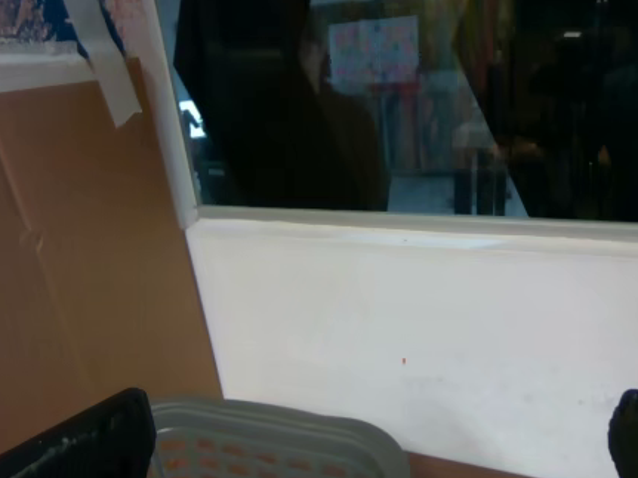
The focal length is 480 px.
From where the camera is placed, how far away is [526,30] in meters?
0.520

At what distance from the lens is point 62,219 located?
1.990 ft

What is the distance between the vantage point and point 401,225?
64.8cm

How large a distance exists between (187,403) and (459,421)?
1.322 feet

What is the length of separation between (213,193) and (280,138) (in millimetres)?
162

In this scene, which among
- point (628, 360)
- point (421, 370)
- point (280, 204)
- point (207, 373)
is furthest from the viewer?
point (207, 373)

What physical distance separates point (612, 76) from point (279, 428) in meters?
0.505

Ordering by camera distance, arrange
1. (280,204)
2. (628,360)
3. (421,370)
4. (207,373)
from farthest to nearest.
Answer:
1. (207,373)
2. (280,204)
3. (421,370)
4. (628,360)

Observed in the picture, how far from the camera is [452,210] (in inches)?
24.86

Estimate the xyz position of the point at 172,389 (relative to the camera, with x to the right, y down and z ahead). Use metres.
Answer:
(-0.225, 0.235, 0.776)

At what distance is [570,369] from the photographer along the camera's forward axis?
57.9cm

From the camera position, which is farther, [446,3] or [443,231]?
[443,231]

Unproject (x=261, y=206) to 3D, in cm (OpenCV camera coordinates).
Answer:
(-8.7, -5.1, 77.2)

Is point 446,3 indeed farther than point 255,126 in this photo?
No

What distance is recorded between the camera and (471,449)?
2.267 feet

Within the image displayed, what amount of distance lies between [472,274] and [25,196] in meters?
0.525

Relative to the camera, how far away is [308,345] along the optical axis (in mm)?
759

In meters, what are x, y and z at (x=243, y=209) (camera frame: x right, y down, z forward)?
(-0.116, -0.047, 0.781)

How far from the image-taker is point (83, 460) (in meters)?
0.085

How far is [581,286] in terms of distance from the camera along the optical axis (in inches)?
21.22

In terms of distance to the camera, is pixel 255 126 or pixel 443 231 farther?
pixel 255 126

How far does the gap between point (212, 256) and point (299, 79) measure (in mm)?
306

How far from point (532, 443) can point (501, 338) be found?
0.173 meters
